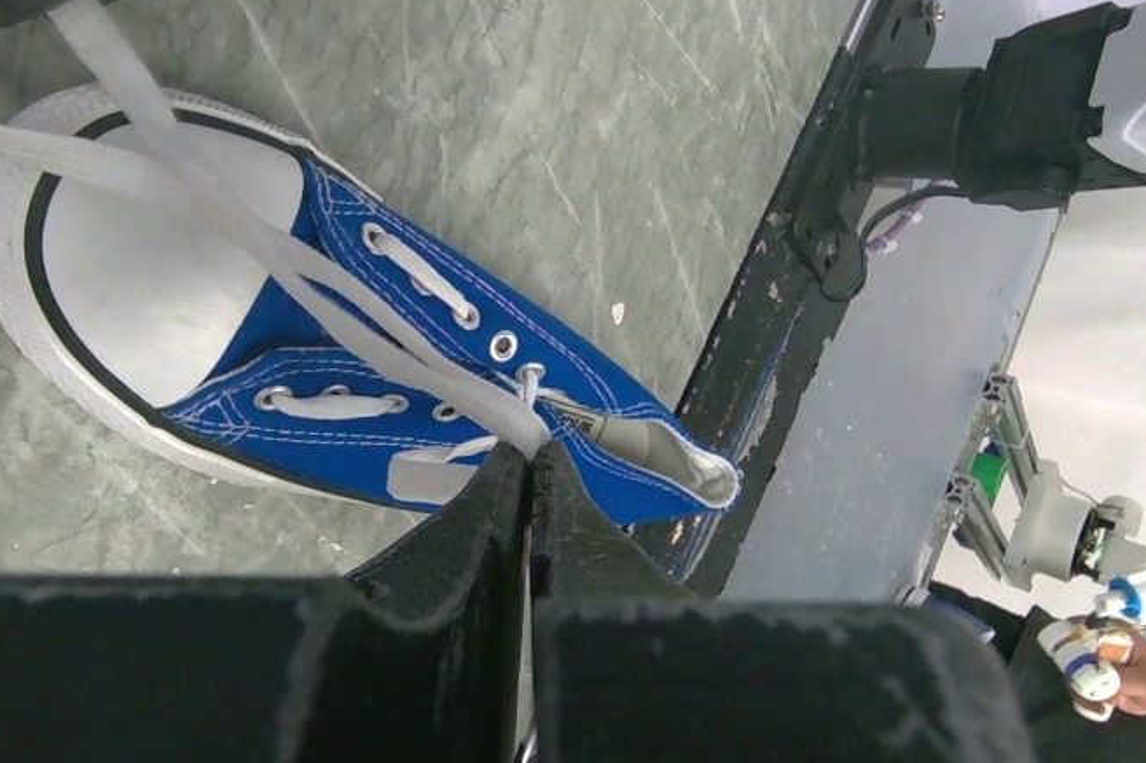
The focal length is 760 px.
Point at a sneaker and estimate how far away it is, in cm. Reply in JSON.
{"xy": [282, 339], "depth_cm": 19.0}
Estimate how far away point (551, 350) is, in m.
0.236
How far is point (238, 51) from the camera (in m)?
0.206
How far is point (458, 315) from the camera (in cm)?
21.2
